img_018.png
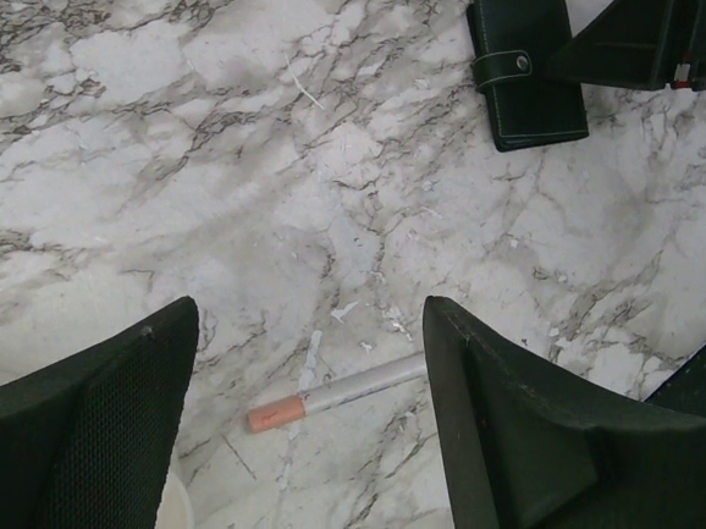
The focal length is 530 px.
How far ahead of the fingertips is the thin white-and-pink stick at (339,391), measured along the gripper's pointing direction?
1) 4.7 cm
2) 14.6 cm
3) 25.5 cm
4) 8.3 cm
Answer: 1
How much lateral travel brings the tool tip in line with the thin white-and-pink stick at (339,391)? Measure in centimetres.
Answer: right: 0.9 cm
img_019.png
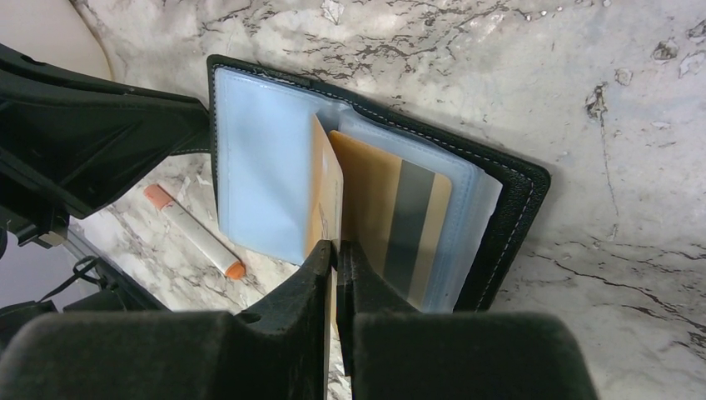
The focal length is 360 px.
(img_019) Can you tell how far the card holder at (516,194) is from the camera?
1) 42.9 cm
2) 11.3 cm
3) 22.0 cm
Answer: 2
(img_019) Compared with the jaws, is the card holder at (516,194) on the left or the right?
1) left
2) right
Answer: 2
